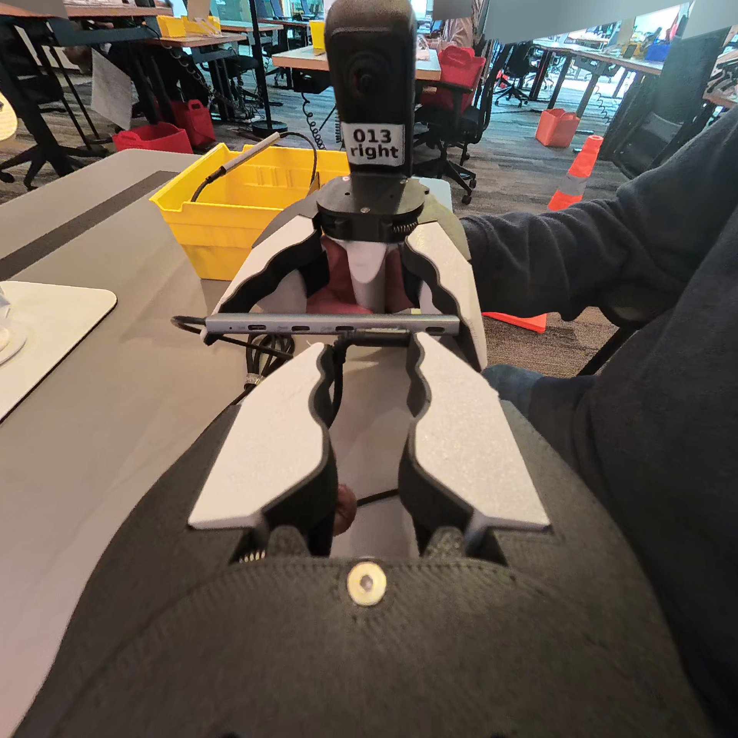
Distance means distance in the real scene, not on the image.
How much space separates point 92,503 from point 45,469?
5.5 cm

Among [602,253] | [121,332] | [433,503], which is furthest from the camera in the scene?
[121,332]

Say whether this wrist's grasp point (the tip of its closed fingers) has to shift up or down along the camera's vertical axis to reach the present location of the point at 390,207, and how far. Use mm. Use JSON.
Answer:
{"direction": "up", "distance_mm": 91}

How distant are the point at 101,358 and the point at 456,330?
1.165 feet

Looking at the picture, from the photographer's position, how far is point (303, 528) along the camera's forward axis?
0.241 ft

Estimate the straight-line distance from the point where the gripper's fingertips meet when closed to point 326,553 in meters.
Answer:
0.15

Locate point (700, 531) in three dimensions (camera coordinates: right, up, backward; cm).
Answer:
(18.1, -8.9, -16.9)

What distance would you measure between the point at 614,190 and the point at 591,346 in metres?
2.35

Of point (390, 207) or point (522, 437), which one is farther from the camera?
point (390, 207)

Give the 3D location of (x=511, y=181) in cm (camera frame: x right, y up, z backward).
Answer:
(127.3, 167.9, -277.5)

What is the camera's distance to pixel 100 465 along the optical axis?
0.24m

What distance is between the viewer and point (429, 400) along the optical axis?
92 mm

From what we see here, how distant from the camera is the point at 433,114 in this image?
208.2 cm

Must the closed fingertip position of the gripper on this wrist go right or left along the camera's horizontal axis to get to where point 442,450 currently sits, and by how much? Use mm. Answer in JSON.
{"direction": "right", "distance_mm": 18}

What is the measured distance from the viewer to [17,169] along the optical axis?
232.7 centimetres

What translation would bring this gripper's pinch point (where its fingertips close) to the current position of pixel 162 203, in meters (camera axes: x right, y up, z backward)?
(-0.226, 0.170, -0.196)

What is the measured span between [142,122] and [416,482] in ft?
14.34

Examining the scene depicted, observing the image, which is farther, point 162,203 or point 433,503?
point 162,203

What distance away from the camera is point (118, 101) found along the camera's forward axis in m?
2.59

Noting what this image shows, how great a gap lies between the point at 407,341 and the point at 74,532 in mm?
264

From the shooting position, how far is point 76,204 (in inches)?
20.80

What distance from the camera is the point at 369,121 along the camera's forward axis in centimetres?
18.4

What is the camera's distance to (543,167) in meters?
3.10

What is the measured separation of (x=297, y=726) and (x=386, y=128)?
0.790ft

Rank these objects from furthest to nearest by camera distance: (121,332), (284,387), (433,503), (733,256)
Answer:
(121,332) > (733,256) > (284,387) > (433,503)

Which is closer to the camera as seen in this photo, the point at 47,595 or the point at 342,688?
the point at 342,688

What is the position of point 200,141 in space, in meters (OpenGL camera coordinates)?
(-1.553, 2.090, -2.846)
